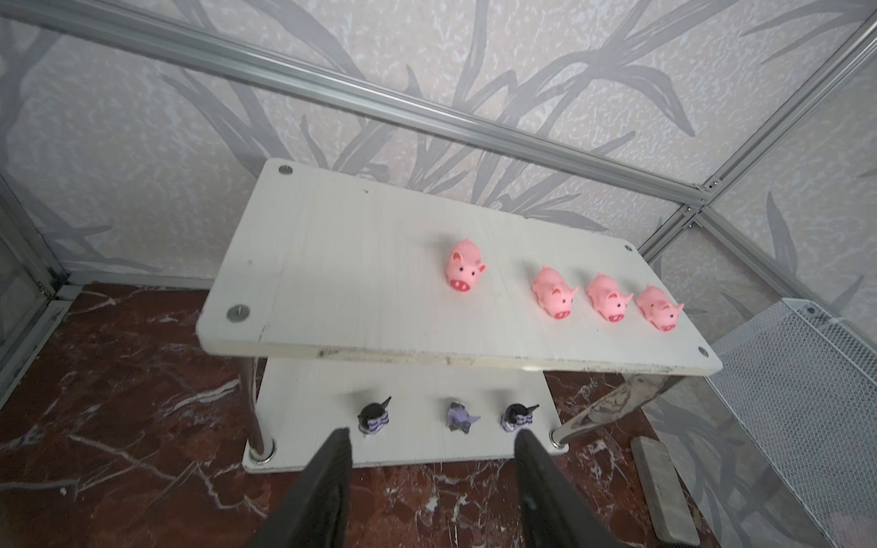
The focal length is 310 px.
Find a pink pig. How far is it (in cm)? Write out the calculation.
Position in the image: (610, 301)
Opposite edges: (598, 311), (617, 285)
Apparent span = sqrt((617 - 598)^2 + (311 - 285)^2) = 32 px
True span: about 3.2 cm
Depth = focal length * true span / apparent span = 310 * 3.2 / 32 = 31.0 cm
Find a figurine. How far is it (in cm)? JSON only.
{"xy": [372, 417], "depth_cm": 41.1}
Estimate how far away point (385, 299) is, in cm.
24.5
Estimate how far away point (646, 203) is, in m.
0.703
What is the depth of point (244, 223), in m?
0.247
